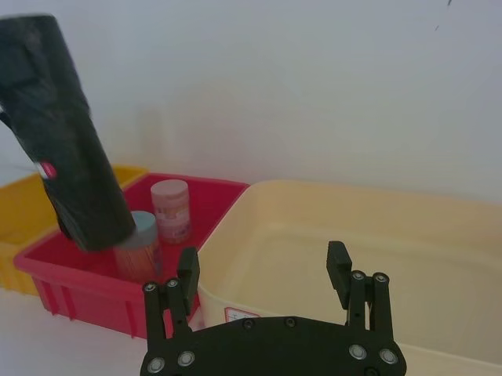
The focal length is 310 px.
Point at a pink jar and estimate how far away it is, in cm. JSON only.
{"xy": [171, 207], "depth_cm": 39.7}
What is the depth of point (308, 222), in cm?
44.9
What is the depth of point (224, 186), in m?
0.458
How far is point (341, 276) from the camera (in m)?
0.155
